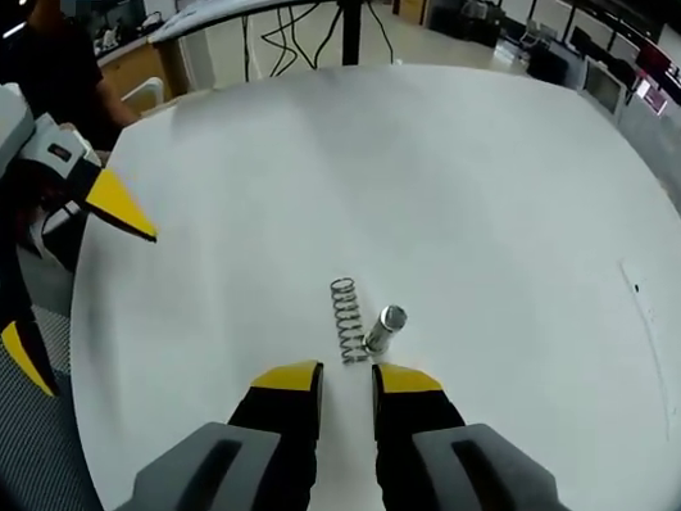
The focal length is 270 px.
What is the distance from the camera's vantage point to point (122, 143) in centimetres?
27.7

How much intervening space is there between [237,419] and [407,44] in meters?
3.874

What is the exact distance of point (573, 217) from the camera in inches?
8.72

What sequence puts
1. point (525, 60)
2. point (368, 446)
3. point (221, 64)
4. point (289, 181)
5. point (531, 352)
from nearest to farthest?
point (368, 446)
point (531, 352)
point (289, 181)
point (221, 64)
point (525, 60)

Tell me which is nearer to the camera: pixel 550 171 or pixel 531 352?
pixel 531 352

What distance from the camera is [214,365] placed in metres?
0.151

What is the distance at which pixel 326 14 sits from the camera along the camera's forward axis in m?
3.007

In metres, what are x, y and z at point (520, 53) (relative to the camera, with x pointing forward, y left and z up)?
(3.067, -3.284, 3.642)

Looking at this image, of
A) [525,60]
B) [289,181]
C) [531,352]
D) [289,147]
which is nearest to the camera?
[531,352]

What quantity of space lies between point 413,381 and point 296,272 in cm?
11.7

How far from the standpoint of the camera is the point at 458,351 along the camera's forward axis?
0.159 metres

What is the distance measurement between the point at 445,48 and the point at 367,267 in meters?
4.065

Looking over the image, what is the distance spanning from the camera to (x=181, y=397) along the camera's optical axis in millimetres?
138

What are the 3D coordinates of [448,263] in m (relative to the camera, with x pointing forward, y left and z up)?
(0.191, -0.080, -0.007)

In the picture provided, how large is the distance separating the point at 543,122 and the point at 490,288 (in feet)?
1.221

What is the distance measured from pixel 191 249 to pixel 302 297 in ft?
0.324

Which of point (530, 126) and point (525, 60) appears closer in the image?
point (530, 126)

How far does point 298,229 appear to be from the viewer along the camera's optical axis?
203 millimetres

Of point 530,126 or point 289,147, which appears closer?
point 289,147

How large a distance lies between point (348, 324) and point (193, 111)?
35.0 cm

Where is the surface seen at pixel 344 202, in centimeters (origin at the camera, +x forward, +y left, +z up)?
(21.7, -0.3, 4.3)

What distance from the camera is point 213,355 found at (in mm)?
154

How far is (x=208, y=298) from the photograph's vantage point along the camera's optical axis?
17.3 centimetres
